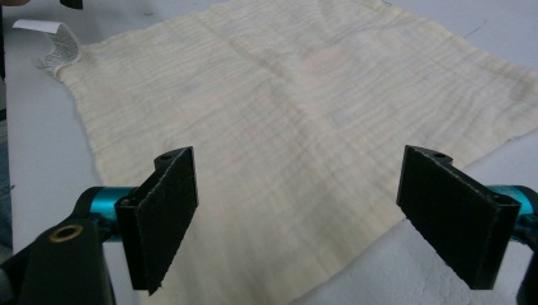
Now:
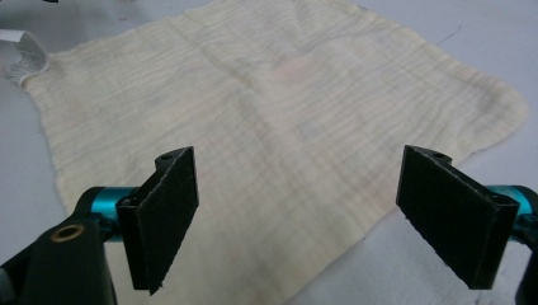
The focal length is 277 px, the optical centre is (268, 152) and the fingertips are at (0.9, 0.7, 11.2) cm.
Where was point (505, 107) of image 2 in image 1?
out of view
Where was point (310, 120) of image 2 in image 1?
[342, 107]
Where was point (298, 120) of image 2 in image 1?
[330, 107]
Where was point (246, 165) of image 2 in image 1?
[283, 149]
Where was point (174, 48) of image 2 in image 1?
[202, 41]
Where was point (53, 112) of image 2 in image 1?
[88, 99]
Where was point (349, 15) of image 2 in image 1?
[373, 10]
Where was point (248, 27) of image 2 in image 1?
[273, 21]
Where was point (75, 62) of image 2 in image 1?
[106, 54]
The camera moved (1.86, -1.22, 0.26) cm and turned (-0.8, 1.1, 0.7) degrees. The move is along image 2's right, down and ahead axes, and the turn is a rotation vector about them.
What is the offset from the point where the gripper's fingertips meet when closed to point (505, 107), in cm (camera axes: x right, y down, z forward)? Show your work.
In image 1: out of view, so can't triangulate
Estimated depth ≈ 18.5 cm
Right of the camera ≈ 16.0 cm
Down from the camera ≈ -3.0 cm
Offset = (right, down, depth) - fingertips = (16.0, -3.0, 18.5) - (0.9, 0.7, 11.2) = (15.1, -3.7, 7.3) cm
Between the fingers? no
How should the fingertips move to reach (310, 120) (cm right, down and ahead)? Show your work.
In image 1: (342, 107)
Lens distortion: small
With the camera's turn undone = (342, 107) rotated by (0.8, -1.1, -0.7) degrees = (336, 102)
Parallax in x = 336 - 310 = 26 px
Pixels from centre = 336 - 268 = 68 px
Depth = (focal length * move right - pixels from centre * move ahead) / parallax = (277 * 1.86 - 68 * 0.26) / 26 = (515.22 - 17.68) / 26 = 497.54 / 26 = 19.1 cm
Right of the camera = (x - centre x) * depth / focal length = (310 - 268) * 19.1 / 277 = 2.9 cm
Down from the camera = (y - centre y) * depth / focal length = (120 - 152) * 19.1 / 277 = -2.2 cm
Offset = (right, down, depth) - fingertips = (2.9, -2.2, 19.1) - (0.9, 0.7, 11.2) = (2.0, -2.9, 7.9) cm
Between the fingers? no
